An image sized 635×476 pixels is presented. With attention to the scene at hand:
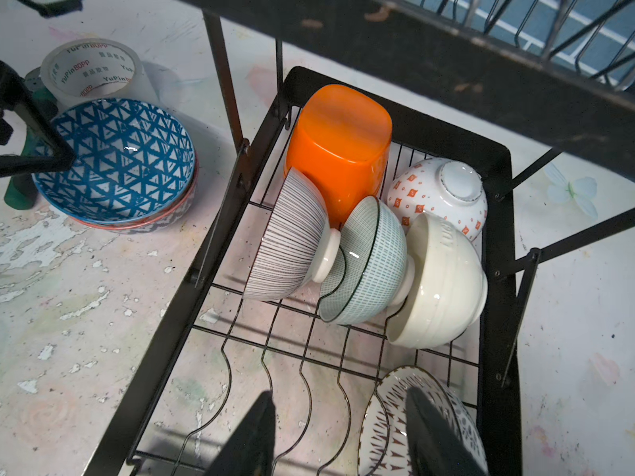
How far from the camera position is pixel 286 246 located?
191 mm

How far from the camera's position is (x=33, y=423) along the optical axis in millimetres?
226

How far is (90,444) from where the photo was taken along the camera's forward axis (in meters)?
0.22

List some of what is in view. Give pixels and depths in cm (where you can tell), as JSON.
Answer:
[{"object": "orange bowl", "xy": [337, 144], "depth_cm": 24.2}, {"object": "patterned bowl", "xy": [383, 415], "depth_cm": 23.4}, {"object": "rack", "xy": [501, 288]}]

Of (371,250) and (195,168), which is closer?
(371,250)

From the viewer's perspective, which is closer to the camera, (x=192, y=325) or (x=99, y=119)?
(x=192, y=325)

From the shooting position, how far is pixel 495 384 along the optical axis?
22.9cm

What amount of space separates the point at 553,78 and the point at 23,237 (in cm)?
40.7

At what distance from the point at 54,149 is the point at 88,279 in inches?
4.69

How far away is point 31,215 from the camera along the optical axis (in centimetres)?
29.1

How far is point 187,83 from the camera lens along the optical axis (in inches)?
15.22

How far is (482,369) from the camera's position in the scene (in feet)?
0.83

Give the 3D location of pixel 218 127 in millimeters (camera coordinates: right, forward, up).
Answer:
(-127, 364, 133)

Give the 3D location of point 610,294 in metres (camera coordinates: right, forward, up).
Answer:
(0.406, 0.338, -0.072)

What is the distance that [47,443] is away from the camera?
0.22 m

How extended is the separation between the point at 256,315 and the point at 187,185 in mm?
131

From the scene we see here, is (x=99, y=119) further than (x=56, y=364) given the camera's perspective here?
Yes

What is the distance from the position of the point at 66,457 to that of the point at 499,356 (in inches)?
14.62
